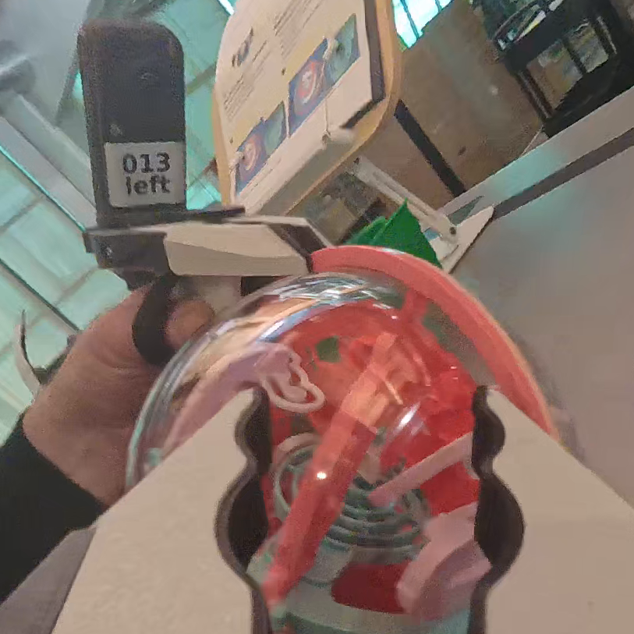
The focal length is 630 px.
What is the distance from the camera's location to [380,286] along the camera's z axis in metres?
0.18

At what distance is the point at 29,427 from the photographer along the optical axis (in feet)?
1.11

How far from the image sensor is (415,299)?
17.4 cm

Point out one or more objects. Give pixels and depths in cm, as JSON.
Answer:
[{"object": "ball", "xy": [352, 515], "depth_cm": 14.8}]

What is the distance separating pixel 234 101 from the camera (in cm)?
82.2

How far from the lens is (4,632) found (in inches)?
2.88

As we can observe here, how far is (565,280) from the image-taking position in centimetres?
44.4
